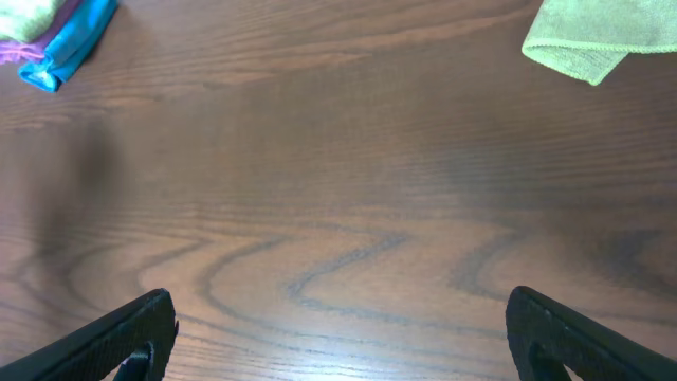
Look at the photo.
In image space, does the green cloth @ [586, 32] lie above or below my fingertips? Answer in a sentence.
The green cloth @ [586, 32] appears above the fingertips in the camera image.
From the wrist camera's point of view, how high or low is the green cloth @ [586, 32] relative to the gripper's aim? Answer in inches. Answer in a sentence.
The up/down move of the end effector in its own frame that lines it up with the green cloth @ [586, 32] is 2.8 inches up.
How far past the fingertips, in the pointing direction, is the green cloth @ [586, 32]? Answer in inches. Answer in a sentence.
Looking down the gripper's axis, the fingertips are behind the green cloth @ [586, 32] by 8.5 inches.
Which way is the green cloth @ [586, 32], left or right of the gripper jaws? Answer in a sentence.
The side of the gripper that the green cloth @ [586, 32] is on is the right.
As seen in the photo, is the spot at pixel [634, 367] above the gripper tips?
No.
